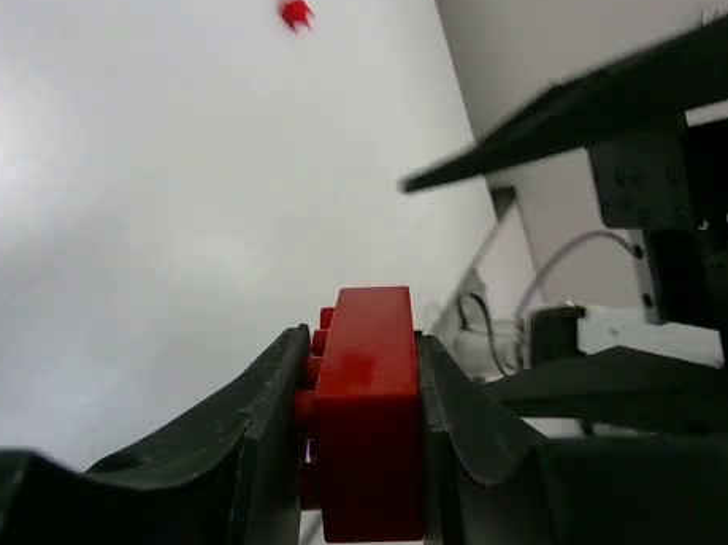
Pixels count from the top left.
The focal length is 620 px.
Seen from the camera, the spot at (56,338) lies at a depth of 326 mm.
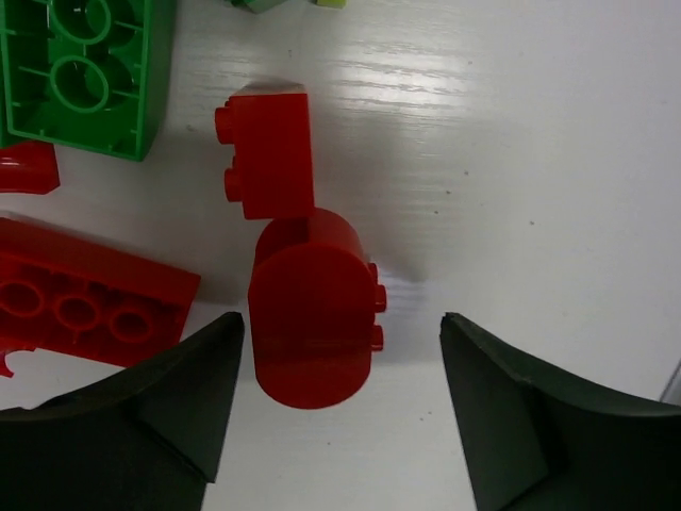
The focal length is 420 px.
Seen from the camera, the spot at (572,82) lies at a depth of 136 mm.
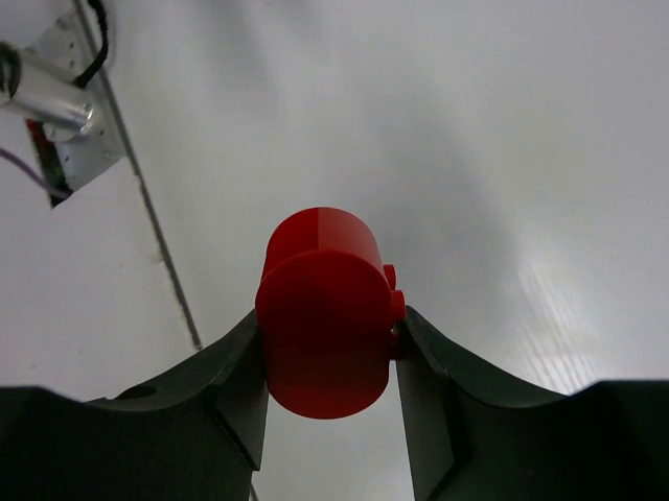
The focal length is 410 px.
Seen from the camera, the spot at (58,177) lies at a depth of 486 mm.
